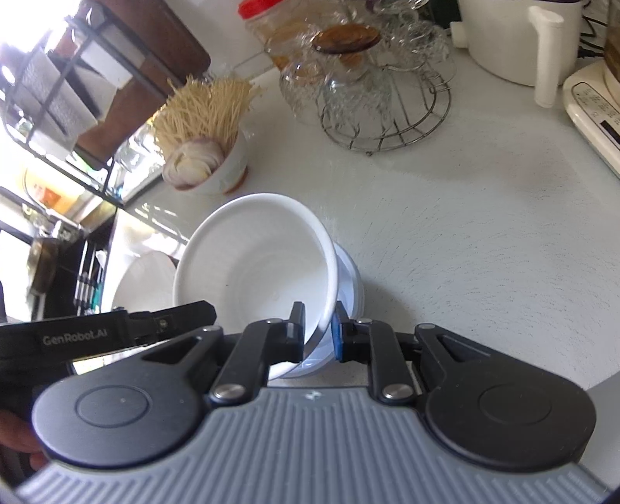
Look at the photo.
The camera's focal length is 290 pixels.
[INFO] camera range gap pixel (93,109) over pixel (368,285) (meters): 0.086
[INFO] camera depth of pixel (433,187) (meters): 0.259
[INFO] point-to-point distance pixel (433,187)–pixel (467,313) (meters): 0.124
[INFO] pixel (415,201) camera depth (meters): 0.262
